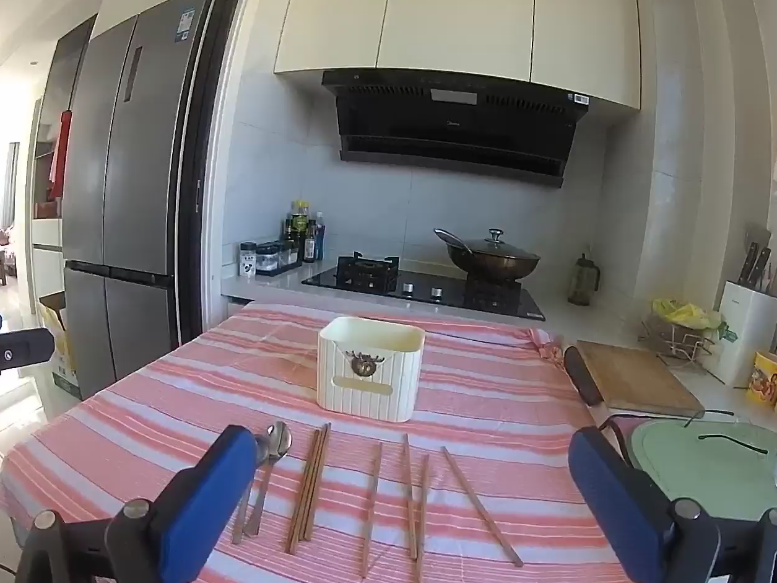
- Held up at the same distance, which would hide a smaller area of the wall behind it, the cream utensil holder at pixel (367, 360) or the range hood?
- the cream utensil holder
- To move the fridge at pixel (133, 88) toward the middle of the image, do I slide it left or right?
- right
